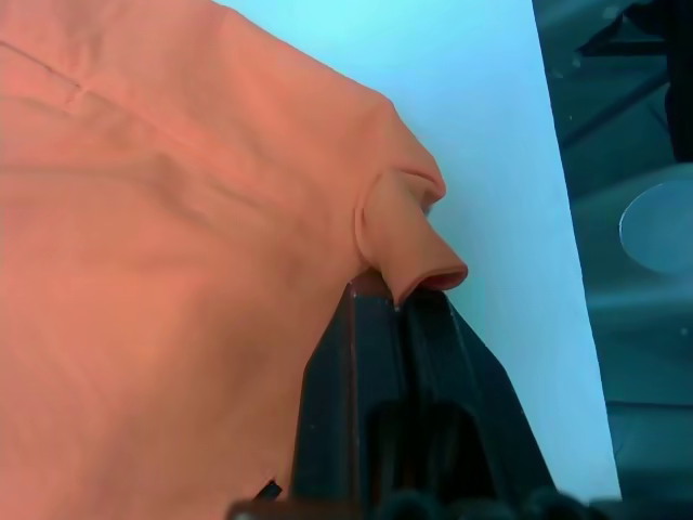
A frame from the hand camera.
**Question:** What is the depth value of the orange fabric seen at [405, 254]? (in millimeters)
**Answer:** That's 81 mm.

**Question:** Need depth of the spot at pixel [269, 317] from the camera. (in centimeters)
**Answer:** It's 9.4 cm away.

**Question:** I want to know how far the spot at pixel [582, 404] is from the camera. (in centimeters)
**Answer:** About 9.9 cm from the camera.

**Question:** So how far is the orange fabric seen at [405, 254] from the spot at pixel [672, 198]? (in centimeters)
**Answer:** About 23.9 cm.

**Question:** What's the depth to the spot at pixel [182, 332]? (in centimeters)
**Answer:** The camera is 9.1 cm from the spot at pixel [182, 332].

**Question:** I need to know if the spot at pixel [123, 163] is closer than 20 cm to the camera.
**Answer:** yes

